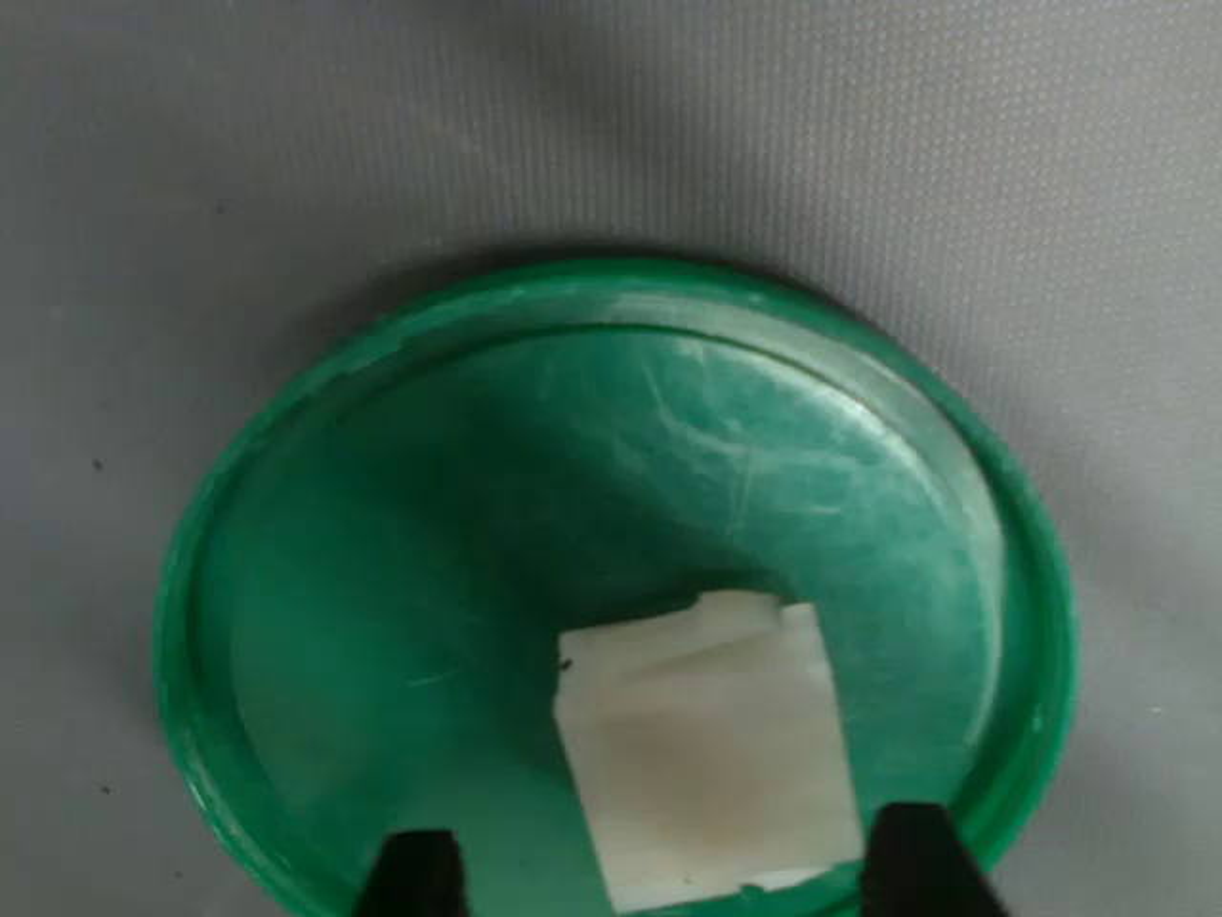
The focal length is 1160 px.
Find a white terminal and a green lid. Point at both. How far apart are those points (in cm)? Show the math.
White terminal: pixel (701, 755), depth ≈ 11.3 cm
Green lid: pixel (571, 478), depth ≈ 11.0 cm
Gap in the image plane ≈ 3.0 cm
Depth gap = 11.3 − 11.0 = 0.3 cm
Distance = √(gap in the image plane² + depth gap²) = √(3.0² + 0.3²) = 3.0 cm
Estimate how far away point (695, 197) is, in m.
0.102
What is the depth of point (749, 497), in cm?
11.0
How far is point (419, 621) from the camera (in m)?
0.117
